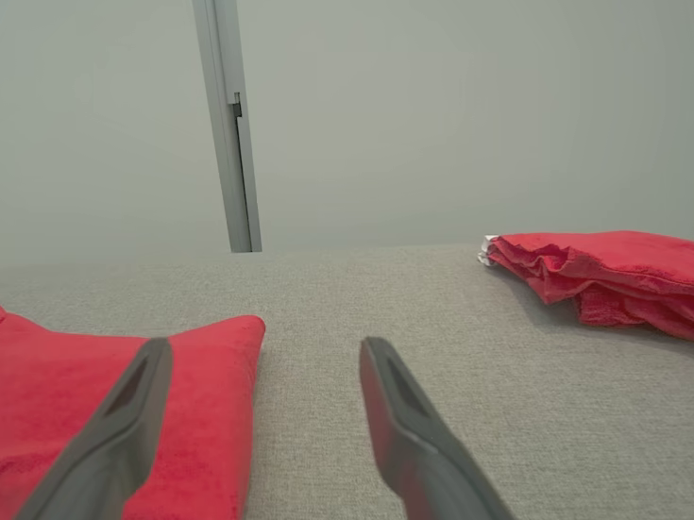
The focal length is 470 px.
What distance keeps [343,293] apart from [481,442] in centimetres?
17.5

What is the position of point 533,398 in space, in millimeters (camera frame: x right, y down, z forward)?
(100, 76, 270)

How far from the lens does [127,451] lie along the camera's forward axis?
72 millimetres

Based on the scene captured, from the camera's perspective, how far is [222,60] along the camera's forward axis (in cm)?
70.6

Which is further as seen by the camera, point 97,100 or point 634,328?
point 97,100

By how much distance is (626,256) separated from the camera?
0.324m

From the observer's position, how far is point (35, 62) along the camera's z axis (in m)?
0.686

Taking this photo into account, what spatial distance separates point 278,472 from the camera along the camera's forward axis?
0.701 feet

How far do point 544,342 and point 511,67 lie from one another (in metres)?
0.498

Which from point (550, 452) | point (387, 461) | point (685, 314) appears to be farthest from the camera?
point (685, 314)

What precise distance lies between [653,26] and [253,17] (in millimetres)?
517

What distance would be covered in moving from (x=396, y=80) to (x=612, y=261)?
47.3 centimetres

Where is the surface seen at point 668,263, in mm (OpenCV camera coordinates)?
(192, 4, 321)

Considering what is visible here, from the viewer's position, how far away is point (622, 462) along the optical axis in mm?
233

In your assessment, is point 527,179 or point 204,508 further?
point 527,179

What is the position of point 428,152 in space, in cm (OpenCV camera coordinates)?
(11.4, -15.6, 74.2)

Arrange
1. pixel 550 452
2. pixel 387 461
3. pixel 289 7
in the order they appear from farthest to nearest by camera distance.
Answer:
pixel 289 7 > pixel 550 452 > pixel 387 461

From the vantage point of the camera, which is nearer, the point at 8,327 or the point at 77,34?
the point at 8,327

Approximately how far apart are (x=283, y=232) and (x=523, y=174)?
369 mm

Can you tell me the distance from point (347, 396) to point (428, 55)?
1.863 feet

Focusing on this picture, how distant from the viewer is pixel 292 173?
751 mm

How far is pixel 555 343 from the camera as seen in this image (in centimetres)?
32.0

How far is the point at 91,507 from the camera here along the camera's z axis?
0.059 meters
